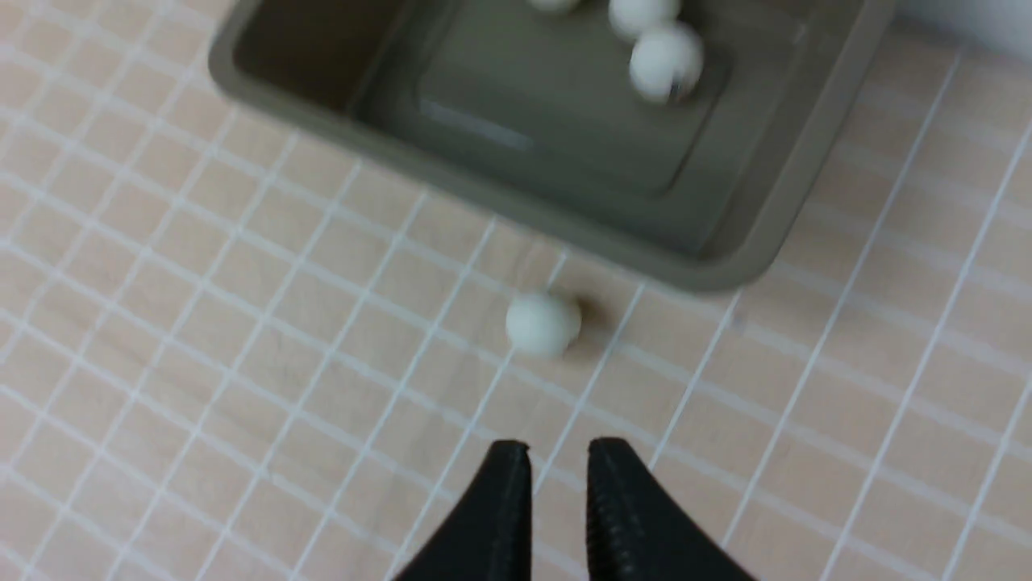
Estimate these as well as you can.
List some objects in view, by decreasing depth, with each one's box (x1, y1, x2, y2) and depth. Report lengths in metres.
1. dark gray tray: [210, 0, 894, 290], 0.436 m
2. white ball: [630, 23, 704, 103], 0.400 m
3. white ball: [506, 291, 581, 357], 0.369 m

